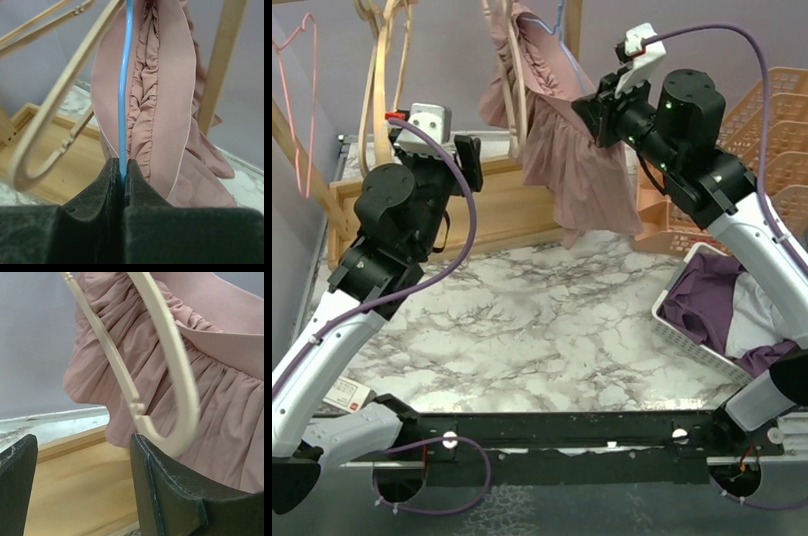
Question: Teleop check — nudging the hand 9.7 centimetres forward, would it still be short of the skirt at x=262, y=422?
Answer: No

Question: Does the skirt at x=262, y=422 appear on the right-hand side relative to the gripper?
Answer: Yes

